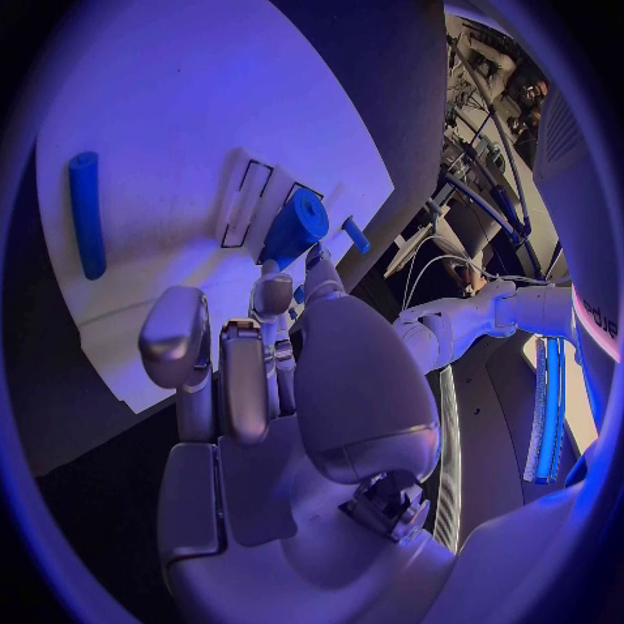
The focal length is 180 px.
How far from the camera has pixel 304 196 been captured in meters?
0.112

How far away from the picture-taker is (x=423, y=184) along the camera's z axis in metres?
0.363

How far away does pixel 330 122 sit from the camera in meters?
0.102

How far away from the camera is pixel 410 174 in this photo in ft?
0.871

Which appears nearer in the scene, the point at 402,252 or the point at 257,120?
the point at 257,120

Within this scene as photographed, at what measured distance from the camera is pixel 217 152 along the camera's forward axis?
0.073m

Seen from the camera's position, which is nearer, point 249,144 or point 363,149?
point 249,144

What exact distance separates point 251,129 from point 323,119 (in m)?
0.055

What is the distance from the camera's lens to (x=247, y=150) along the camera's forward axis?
0.085m

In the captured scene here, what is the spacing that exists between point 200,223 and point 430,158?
0.424 m

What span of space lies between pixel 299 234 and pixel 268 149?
0.167 feet

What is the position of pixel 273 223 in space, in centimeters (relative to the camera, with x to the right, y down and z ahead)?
(-2.8, -5.3, 12.2)

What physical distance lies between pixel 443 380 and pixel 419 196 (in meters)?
3.172

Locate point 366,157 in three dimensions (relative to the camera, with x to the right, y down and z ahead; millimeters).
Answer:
(60, -135, 158)

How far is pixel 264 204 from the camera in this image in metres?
0.110

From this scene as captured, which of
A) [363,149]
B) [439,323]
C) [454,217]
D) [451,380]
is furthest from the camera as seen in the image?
[451,380]

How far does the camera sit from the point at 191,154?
6.4cm

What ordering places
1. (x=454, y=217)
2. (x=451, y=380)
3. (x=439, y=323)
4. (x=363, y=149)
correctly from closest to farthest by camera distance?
(x=363, y=149) → (x=439, y=323) → (x=454, y=217) → (x=451, y=380)

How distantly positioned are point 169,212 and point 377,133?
7.72 inches

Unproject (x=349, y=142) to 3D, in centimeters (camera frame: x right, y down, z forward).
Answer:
(3.4, -12.3, 12.9)

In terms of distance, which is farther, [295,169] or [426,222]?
[426,222]

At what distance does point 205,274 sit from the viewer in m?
0.134

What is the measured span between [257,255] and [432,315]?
335 mm
